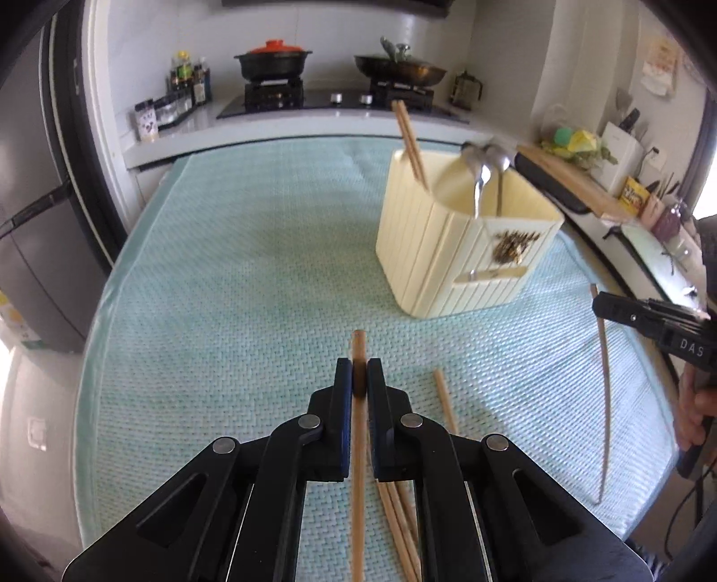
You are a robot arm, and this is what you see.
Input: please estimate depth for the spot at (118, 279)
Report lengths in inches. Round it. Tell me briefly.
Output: The depth is 10 inches.
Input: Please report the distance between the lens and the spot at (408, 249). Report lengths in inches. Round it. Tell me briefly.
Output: 10 inches or so.
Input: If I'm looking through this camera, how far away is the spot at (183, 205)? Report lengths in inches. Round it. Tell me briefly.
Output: Depth: 15 inches.
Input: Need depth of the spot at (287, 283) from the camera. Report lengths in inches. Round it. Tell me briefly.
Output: Around 11 inches.
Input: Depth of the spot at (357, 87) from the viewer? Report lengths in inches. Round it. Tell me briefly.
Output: I'd say 36 inches.
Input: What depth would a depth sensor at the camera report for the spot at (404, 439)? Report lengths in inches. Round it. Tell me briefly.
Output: The depth is 3 inches.
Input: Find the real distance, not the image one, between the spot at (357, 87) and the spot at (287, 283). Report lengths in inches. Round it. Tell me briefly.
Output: Straight line: 43 inches.
